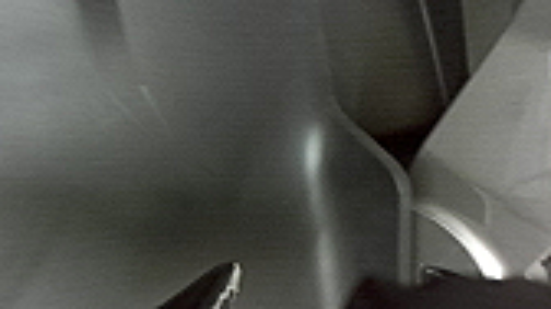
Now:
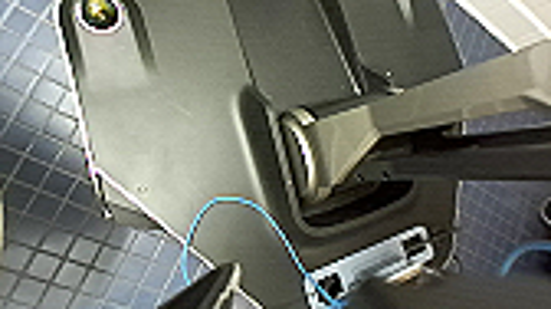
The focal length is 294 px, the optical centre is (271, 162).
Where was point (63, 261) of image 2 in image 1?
out of view
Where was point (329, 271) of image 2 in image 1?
out of view
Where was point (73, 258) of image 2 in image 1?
out of view
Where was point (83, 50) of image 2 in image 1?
out of view
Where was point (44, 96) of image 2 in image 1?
out of view
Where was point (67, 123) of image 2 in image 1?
out of view
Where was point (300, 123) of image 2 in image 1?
[479, 228]
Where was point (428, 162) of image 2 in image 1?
moved
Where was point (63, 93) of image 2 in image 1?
out of view
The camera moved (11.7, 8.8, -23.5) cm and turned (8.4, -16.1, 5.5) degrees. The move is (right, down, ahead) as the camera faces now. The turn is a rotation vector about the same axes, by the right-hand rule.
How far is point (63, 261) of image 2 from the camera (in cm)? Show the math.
Match in image 1: out of view, so can't triangulate
Depth ≈ 59.9 cm
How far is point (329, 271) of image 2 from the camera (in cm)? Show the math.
Match in image 1: out of view, so can't triangulate
Depth ≈ 41.1 cm
